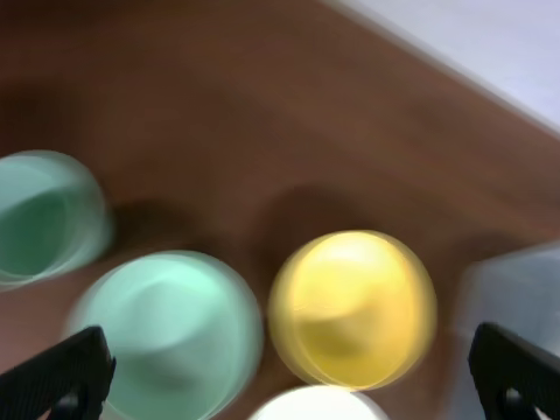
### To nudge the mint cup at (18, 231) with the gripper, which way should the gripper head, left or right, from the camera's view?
left

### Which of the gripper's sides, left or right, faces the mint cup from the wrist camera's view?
left

